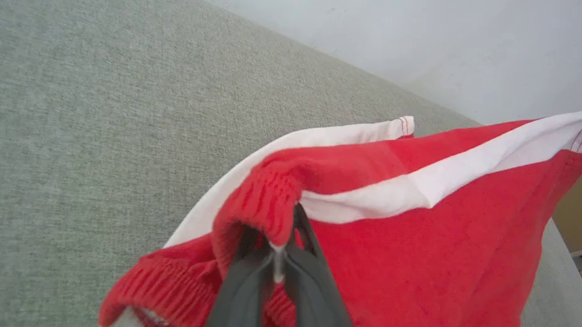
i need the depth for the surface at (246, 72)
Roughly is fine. The camera is 24 cm from the surface at (246, 72).
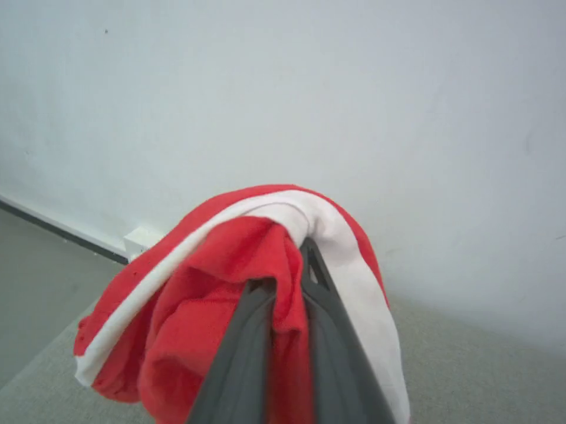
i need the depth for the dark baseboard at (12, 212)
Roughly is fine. The camera is 98 cm from the dark baseboard at (12, 212).
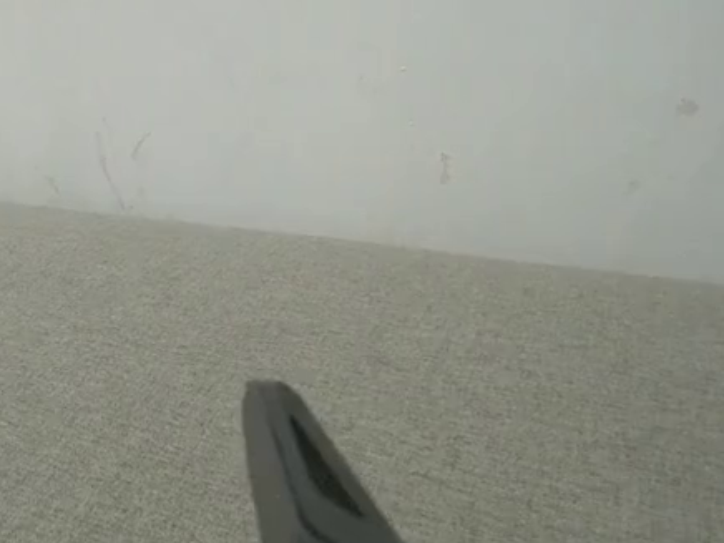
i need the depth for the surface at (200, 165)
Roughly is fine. The camera is 62 cm from the surface at (200, 165).
